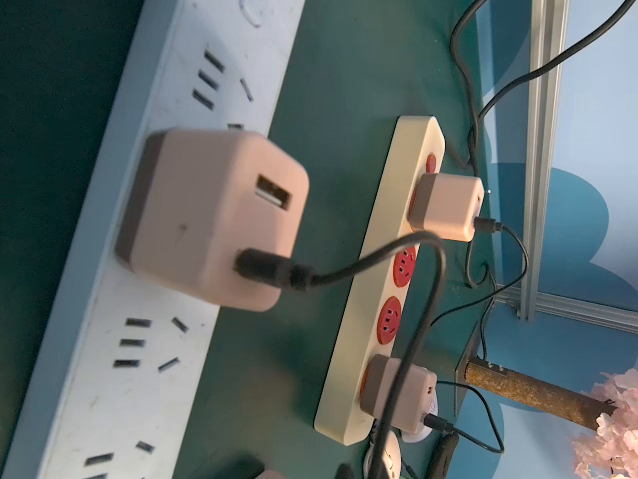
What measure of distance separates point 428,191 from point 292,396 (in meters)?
0.165

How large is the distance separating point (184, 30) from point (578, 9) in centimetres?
41.6

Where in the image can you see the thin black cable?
[401, 377]

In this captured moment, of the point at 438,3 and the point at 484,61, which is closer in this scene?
the point at 438,3

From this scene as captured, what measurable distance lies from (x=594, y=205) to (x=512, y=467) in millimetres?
522

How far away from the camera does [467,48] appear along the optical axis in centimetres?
37.1

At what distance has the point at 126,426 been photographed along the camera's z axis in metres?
0.115

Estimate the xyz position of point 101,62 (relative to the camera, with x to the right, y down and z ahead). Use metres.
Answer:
(-0.068, -0.052, 0.124)

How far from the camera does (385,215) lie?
25.3 centimetres

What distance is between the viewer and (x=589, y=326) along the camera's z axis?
2.255ft

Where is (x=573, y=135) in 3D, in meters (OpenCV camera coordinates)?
(0.353, -0.134, 0.437)

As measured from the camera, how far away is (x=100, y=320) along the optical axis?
106mm

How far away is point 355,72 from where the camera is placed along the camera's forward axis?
0.224 m

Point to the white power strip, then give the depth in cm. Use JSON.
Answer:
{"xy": [107, 365], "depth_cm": 10.9}

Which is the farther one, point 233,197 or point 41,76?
point 41,76

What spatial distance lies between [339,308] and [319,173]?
0.094 metres

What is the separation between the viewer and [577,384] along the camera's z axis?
64.2 cm

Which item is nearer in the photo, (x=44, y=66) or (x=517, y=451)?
(x=44, y=66)

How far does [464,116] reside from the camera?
392 mm
